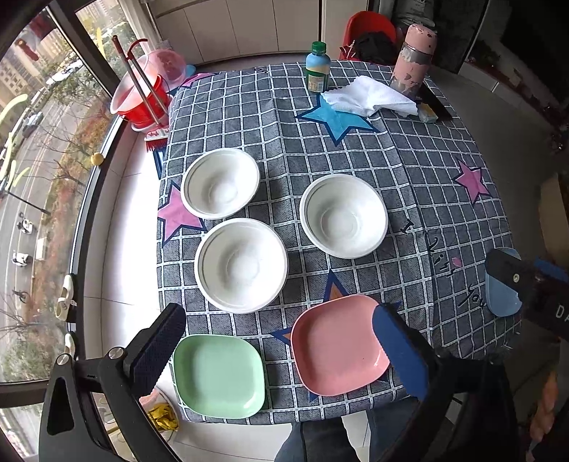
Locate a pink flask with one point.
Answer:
[412, 59]

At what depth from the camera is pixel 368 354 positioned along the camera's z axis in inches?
11.40

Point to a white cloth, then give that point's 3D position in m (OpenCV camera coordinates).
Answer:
[370,95], at (0.193, -0.302, 0.400)

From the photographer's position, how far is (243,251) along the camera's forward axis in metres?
0.35

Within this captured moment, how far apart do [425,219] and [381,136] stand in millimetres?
195

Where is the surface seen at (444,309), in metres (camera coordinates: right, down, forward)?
(0.287, 0.136, 0.301)

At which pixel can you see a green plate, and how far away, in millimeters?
[219,376], 288 millimeters

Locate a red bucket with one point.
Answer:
(139,99)

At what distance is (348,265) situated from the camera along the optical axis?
0.34m

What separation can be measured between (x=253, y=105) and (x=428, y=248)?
1.524 feet

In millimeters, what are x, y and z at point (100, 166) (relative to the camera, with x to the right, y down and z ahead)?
(-1071, -398, 928)

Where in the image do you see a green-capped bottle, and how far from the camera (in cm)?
[318, 69], 38.2 cm

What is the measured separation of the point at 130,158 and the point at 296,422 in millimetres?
1624

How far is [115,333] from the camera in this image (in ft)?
2.82

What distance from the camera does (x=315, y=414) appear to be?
0.26m

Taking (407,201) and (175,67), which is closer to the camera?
(407,201)

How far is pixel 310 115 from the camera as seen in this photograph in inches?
16.99

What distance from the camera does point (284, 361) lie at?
29.6 centimetres

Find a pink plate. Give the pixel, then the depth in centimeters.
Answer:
[338, 346], 29.6 centimeters

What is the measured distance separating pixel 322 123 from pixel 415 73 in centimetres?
24.3

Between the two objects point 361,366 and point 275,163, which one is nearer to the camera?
point 361,366

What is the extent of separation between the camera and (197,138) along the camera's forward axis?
1.382ft

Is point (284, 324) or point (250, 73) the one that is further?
point (250, 73)
